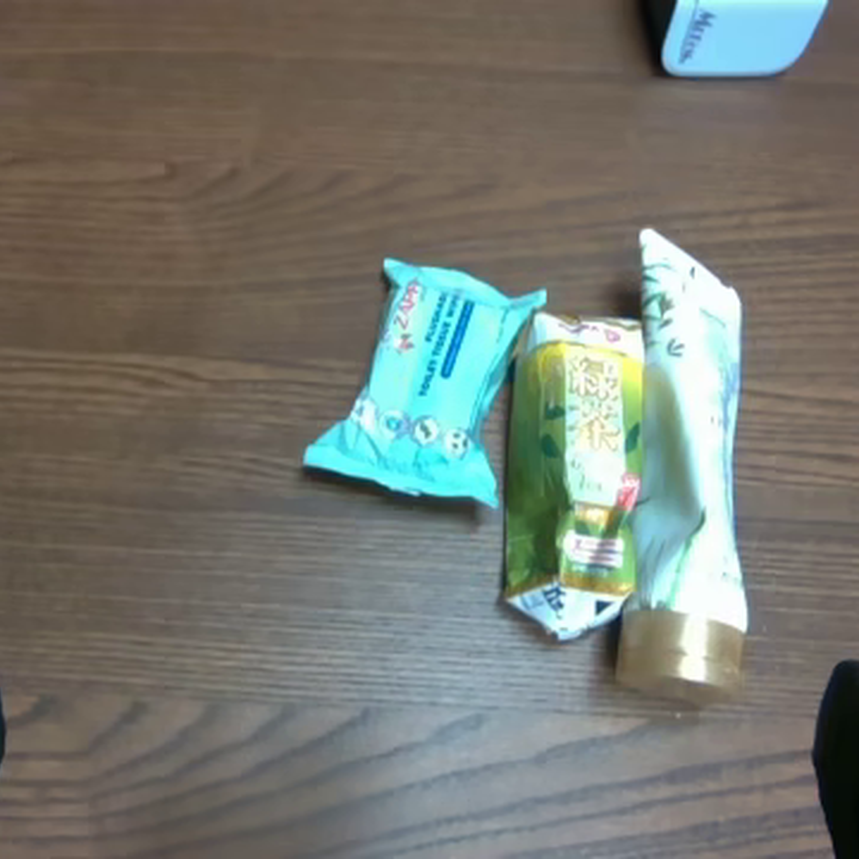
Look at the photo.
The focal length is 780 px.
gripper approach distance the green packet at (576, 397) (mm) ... 231
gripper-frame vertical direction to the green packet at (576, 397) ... down
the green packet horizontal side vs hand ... right
